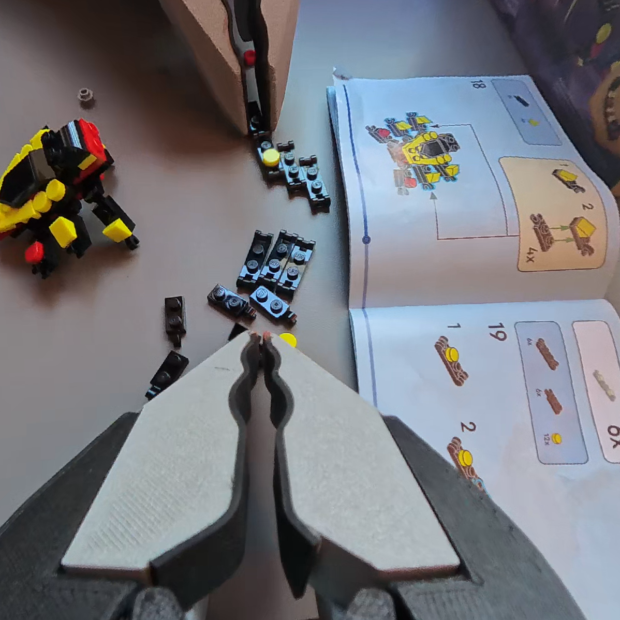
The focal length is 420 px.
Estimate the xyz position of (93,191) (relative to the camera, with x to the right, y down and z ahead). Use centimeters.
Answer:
(-9.0, -4.6, 17.1)

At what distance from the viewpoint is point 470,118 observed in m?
0.218

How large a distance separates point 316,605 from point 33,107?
0.884ft

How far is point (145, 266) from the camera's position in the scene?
0.598 ft

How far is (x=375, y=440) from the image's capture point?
88mm

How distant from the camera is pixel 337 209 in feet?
0.666

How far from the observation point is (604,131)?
0.209 meters

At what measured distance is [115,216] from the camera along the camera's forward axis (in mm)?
175

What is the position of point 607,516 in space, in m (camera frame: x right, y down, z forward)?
(0.100, 0.072, 0.144)

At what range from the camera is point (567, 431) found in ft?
0.516

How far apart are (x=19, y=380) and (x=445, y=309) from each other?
175 millimetres

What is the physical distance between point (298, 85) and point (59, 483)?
0.227 metres

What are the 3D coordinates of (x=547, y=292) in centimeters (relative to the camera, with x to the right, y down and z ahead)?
(9.4, -0.4, 18.4)

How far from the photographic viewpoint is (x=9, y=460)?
0.452 ft

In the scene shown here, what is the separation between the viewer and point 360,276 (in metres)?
0.175
